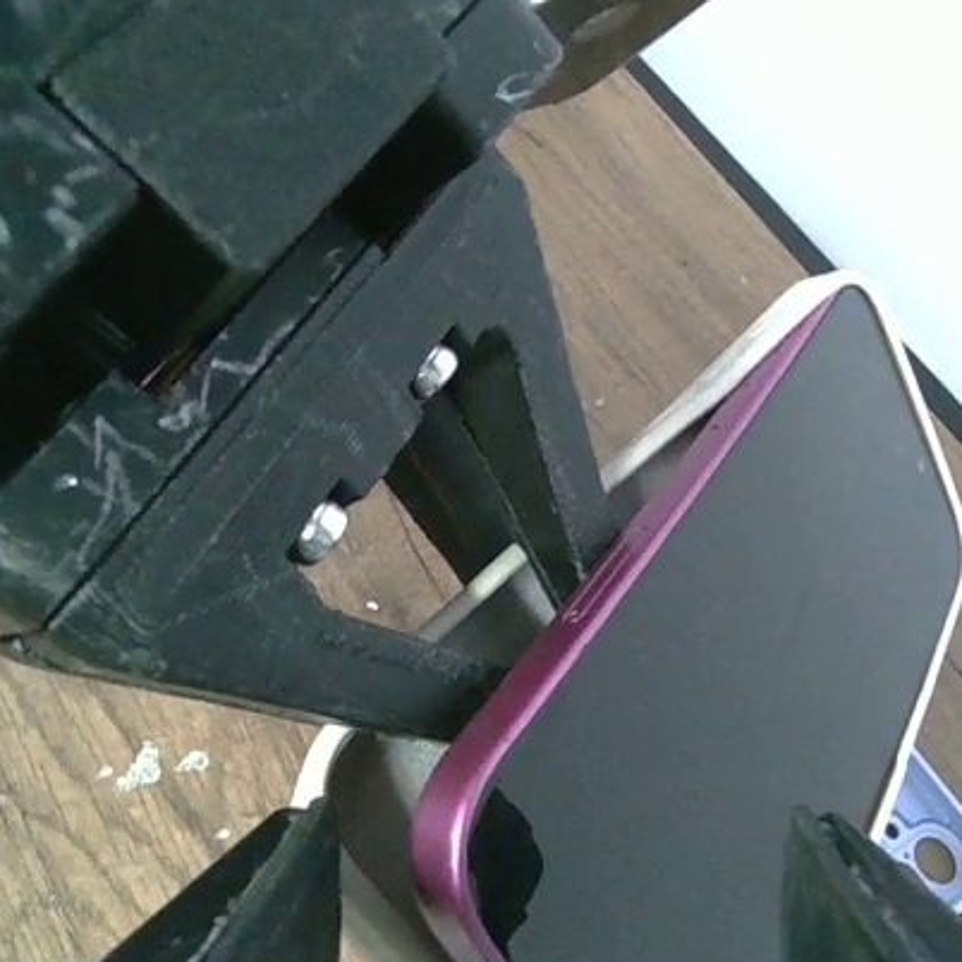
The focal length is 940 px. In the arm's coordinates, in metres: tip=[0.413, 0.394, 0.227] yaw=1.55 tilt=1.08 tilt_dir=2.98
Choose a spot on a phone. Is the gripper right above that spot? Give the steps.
Phone: pixel (733, 676)
Spot straight below the gripper: (570, 884)
Offset right in the picture ≈ 0.026 m
Offset up in the picture ≈ 0.034 m
Picture right, in the arm's axes = (cos(yaw), sin(yaw)) = (cos(1.55), sin(1.55)) = (0.021, 1.000)
Picture up, in the arm's axes = (-sin(yaw), cos(yaw)) = (-1.000, 0.021)
Move = offset right * picture right + offset up * picture up = 0.026 * (0.021, 1.000) + 0.034 * (-1.000, 0.021) = (-0.033, 0.027) m
New position = tip + move = (0.413, 0.394) + (-0.033, 0.027) = (0.380, 0.421) m
Distance to move = sqrt((-0.033)^2 + 0.027^2) = 0.043 m
Lined up (within 0.02 m)? 0.043 >= 0.02, so no
